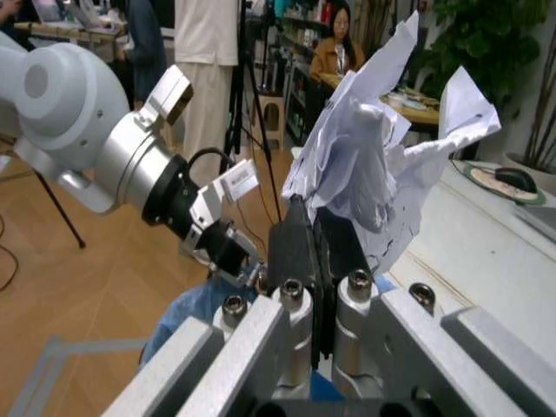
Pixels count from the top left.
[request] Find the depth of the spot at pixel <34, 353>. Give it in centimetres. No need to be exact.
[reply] 104 cm.
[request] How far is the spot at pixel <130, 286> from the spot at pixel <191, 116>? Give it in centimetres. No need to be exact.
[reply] 68 cm.
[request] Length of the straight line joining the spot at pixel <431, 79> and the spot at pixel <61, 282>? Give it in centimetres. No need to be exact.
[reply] 314 cm.
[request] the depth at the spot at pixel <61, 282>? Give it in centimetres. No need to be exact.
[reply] 130 cm.
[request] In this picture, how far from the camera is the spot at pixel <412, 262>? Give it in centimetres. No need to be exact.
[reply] 51 cm.
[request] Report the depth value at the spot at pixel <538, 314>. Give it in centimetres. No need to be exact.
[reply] 45 cm.
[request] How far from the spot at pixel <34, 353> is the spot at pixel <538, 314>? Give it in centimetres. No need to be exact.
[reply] 149 cm.
